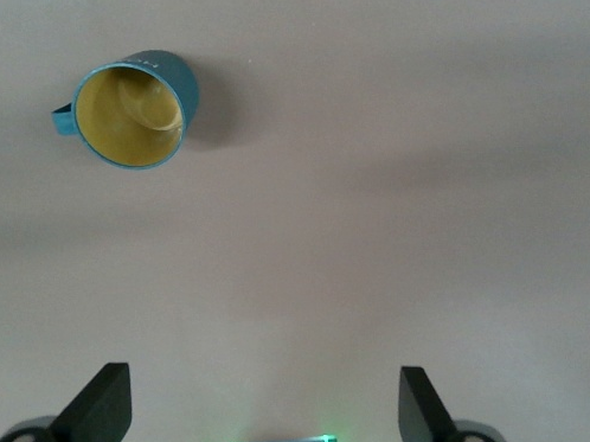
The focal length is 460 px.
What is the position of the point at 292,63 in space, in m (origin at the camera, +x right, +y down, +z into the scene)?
(-0.003, -0.143, 0.412)

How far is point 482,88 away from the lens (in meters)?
0.43

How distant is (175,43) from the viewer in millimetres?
402

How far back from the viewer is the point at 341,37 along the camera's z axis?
1.321 feet

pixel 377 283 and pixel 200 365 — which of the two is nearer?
pixel 377 283

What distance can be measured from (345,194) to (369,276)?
0.11 metres

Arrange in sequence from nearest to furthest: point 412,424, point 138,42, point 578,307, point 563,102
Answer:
point 412,424 → point 138,42 → point 563,102 → point 578,307

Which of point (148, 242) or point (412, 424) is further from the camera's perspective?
point (148, 242)

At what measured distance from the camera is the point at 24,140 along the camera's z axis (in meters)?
0.44

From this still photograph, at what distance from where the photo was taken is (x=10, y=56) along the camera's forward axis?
40.2cm

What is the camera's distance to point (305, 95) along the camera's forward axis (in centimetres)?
42.7

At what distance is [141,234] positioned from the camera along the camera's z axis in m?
0.49

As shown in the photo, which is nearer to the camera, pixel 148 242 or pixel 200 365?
pixel 148 242

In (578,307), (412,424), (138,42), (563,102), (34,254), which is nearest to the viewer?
(412,424)

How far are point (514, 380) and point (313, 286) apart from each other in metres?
0.32

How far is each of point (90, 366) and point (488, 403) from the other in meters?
0.53

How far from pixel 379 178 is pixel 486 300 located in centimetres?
21.5

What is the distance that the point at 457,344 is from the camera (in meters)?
0.58

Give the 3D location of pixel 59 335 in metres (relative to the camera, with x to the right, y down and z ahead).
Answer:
(-0.282, 0.138, 0.552)

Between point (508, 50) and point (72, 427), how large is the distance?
1.448ft

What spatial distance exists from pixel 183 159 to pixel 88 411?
1.160 ft

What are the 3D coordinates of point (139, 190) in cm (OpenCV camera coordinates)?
(-15.9, -3.2, 46.7)

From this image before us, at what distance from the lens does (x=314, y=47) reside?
0.41 meters
